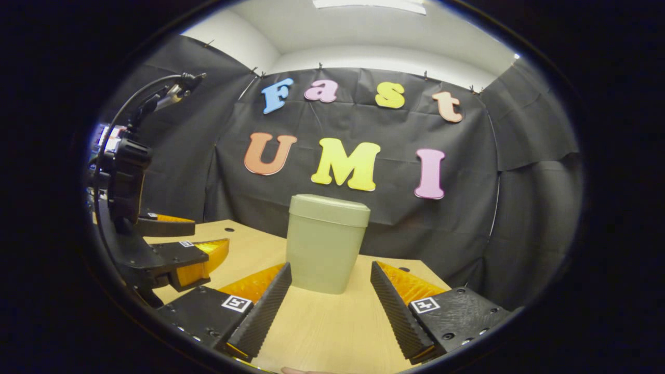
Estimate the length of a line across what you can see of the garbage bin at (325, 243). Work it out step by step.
True span ≈ 18.6 cm
Opposite edges: (286, 238), (359, 251)
Apparent span = √((359 − 286)² + (251 − 238)²) = 74 px
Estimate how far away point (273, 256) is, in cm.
58.0
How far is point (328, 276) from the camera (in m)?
0.390
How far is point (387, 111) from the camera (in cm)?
87.3
